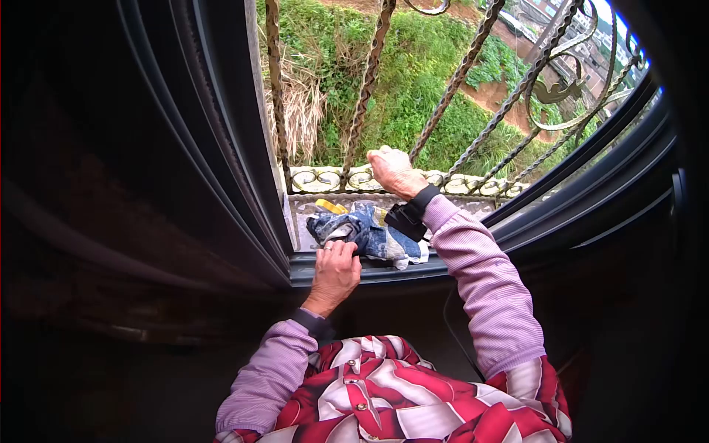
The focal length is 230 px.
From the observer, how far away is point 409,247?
48.2 centimetres

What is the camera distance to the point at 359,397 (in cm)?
20.5

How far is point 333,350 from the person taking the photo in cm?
39.4

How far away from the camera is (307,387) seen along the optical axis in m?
0.24

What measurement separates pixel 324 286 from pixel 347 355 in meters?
0.14

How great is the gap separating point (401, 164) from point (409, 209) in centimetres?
7.9

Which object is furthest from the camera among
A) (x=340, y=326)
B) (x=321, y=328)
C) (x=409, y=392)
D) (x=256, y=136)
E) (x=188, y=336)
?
(x=340, y=326)

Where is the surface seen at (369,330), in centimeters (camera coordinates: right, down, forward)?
(15.2, 56.9, 115.1)

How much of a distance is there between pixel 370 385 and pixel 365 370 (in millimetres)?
68

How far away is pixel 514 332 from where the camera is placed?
17.3 centimetres

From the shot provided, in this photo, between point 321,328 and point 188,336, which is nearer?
point 321,328

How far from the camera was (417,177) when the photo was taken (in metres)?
0.34

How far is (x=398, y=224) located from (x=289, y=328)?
239 millimetres

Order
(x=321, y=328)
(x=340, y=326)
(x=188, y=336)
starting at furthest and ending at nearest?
(x=340, y=326) → (x=188, y=336) → (x=321, y=328)

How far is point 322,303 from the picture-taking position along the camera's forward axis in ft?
1.19

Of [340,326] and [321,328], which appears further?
[340,326]

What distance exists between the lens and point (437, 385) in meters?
0.20

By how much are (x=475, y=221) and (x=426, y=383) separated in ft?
0.74

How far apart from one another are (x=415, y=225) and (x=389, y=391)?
246 mm

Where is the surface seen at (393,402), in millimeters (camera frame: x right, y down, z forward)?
(54, 186, 183)

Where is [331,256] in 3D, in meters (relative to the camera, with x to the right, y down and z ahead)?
(-0.018, 0.049, 0.386)

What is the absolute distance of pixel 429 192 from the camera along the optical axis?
0.32m
